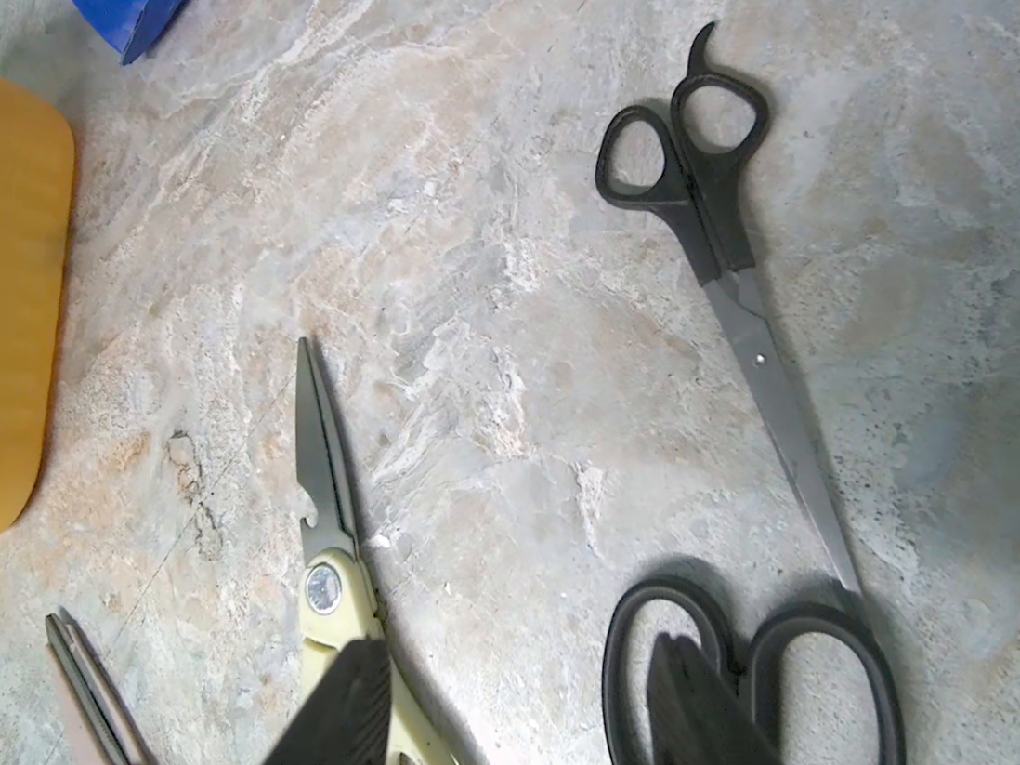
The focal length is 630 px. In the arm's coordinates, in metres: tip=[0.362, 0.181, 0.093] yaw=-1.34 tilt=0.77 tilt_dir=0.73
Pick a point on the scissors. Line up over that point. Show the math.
Scissors: at (338, 606)
Spot straight below the gripper: (639, 575)
Offset right in the picture ≈ -0.104 m
Offset up in the picture ≈ -0.019 m
Picture right, in the arm's axes = (cos(yaw), sin(yaw)) = (cos(-1.34), sin(-1.34)) = (0.229, -0.973)
Picture up, in the arm's axes = (-sin(yaw), cos(yaw)) = (0.973, 0.229)
Move = offset right * picture right + offset up * picture up = -0.104 * (0.229, -0.973) + (-0.019) * (0.973, 0.229) = (-0.042, 0.097) m
New position = tip + move = (0.362, 0.181) + (-0.042, 0.097) = (0.320, 0.278) m
Length of the move = sqrt((-0.042)^2 + 0.097^2) = 0.106 m
Lined up before the move (within 0.02 m)? 0.106 >= 0.02, so no
